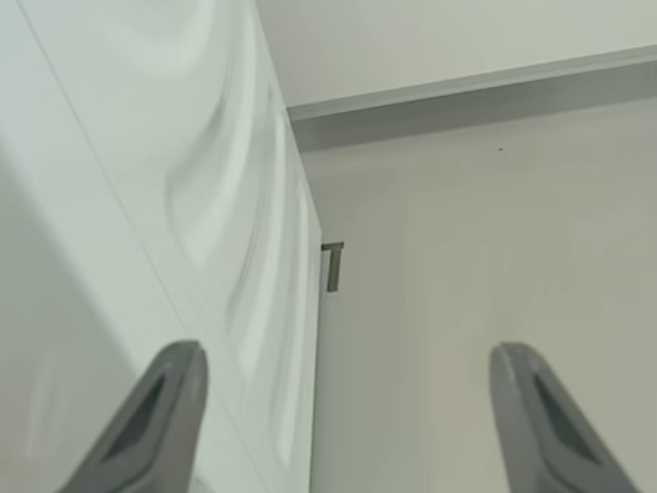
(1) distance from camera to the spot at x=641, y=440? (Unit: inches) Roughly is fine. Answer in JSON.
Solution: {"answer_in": 21}
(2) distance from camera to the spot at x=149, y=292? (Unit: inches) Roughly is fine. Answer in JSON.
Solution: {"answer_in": 12}
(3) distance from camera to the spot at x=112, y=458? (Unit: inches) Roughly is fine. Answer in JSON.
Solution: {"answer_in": 3}
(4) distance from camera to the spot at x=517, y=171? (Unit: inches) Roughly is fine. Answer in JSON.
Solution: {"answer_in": 32}
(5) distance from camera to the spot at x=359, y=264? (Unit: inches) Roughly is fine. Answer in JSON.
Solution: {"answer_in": 30}
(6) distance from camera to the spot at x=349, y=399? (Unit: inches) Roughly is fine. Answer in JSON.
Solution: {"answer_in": 24}
